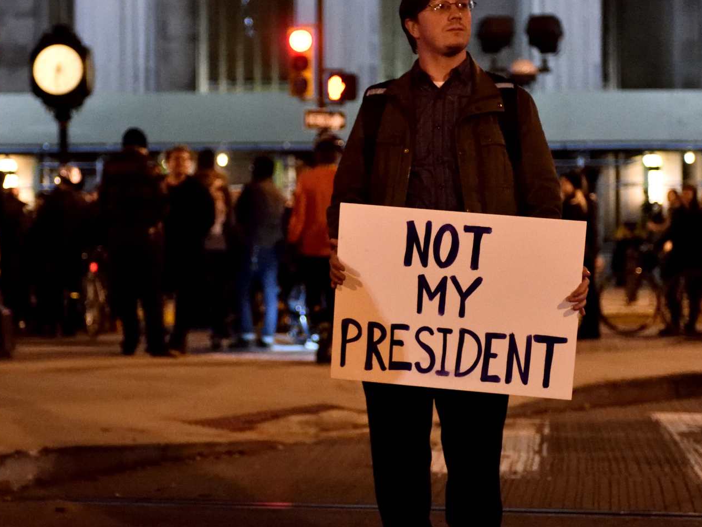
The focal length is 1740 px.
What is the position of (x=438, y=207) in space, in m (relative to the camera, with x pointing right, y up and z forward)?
(0.28, 0.18, 5.54)

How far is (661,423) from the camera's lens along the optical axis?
38.1 ft

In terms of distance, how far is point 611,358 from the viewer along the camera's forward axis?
606 inches

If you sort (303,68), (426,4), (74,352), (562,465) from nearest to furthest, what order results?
1. (426,4)
2. (562,465)
3. (74,352)
4. (303,68)

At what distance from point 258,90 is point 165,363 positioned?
2514 centimetres

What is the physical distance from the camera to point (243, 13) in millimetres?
39269

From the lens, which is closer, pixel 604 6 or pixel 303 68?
pixel 303 68

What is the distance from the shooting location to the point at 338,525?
747 cm

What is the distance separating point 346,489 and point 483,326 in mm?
3137

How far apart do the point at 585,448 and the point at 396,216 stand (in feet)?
16.7

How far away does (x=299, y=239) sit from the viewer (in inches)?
562

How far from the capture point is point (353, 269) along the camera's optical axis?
5.66m

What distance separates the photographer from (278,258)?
18.3m

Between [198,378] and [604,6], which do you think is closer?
[198,378]

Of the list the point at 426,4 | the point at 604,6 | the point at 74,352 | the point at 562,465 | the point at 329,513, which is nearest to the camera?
the point at 426,4

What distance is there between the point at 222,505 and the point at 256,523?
556 mm

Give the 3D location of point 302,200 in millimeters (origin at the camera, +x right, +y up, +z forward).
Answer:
(-398, 514, 14228)

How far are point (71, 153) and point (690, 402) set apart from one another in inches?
908

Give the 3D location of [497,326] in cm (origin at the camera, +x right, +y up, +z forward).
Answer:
(47, -20, 561)

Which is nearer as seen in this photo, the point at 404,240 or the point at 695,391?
the point at 404,240

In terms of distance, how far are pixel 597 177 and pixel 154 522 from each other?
74.6 ft

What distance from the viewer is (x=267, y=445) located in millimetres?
10113

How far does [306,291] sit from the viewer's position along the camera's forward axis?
15.1 metres
